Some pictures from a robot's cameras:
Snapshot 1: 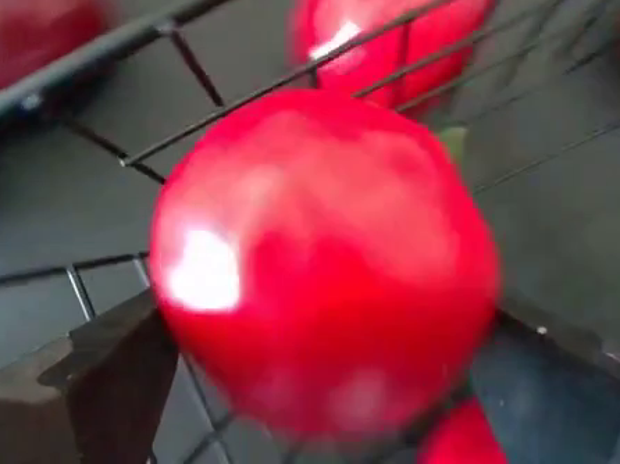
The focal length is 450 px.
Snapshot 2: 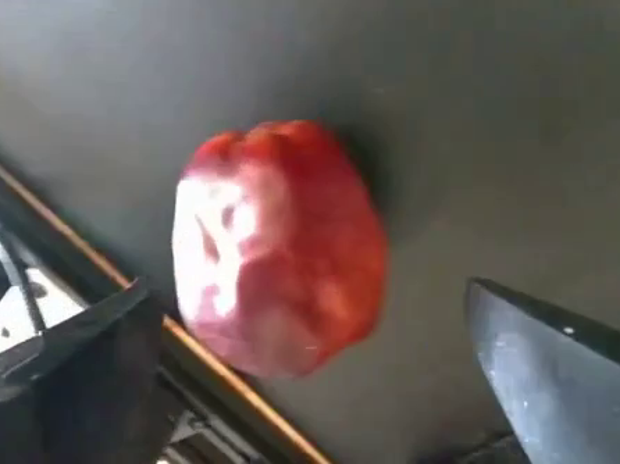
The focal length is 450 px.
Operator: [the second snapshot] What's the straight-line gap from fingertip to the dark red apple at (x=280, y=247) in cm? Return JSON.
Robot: {"result_cm": 2.1}
